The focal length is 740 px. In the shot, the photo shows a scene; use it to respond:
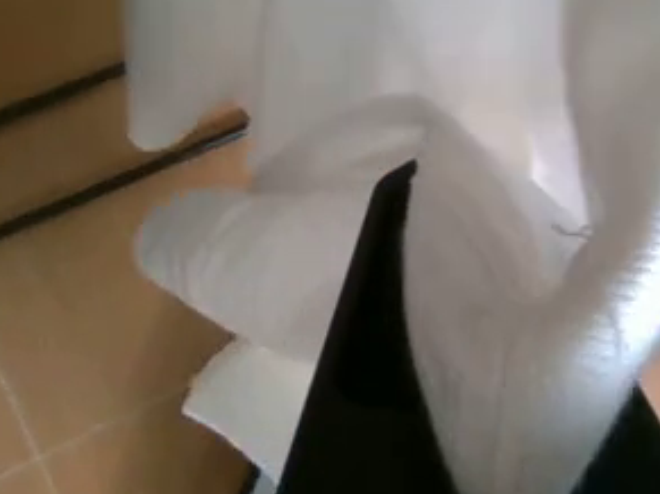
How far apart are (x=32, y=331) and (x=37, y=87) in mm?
382

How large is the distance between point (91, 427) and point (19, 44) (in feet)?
1.999

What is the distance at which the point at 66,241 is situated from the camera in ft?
3.917

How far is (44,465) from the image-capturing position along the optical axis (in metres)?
1.170

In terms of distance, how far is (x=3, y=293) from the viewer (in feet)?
3.874

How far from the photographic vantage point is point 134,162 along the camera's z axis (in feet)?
3.957

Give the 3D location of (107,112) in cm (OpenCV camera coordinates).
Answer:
(-34.9, -21.7, 120.7)

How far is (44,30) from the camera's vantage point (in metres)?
1.205

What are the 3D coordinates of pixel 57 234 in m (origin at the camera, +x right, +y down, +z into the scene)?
(-0.418, -0.021, 1.193)

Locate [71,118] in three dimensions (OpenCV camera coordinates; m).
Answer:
(-0.404, -0.204, 1.202)

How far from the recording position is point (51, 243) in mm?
1191

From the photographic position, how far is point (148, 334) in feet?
3.936

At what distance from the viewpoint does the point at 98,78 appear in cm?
120.3

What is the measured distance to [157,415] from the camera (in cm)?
119.2
